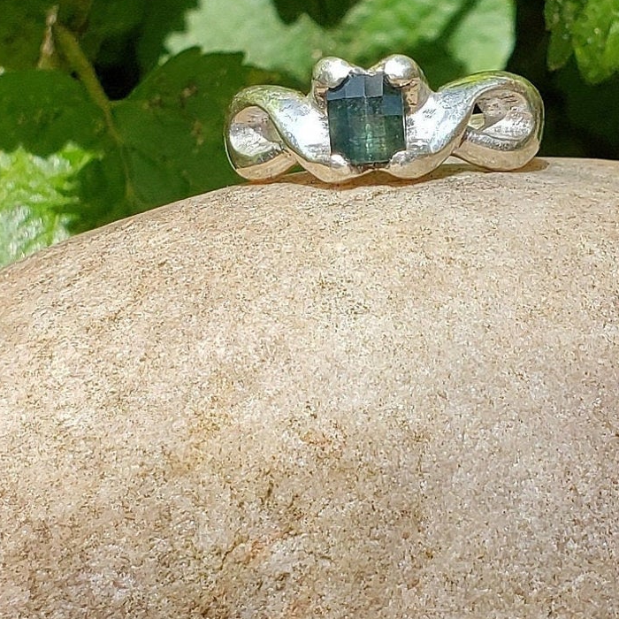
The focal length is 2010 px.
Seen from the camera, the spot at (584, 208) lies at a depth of 13 centimetres.
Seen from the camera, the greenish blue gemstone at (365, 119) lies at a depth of 13 centimetres.
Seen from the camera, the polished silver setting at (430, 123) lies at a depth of 13 centimetres.
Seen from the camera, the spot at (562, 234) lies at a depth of 13 centimetres.
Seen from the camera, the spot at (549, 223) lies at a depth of 13 centimetres.
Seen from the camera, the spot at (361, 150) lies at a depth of 13 centimetres.
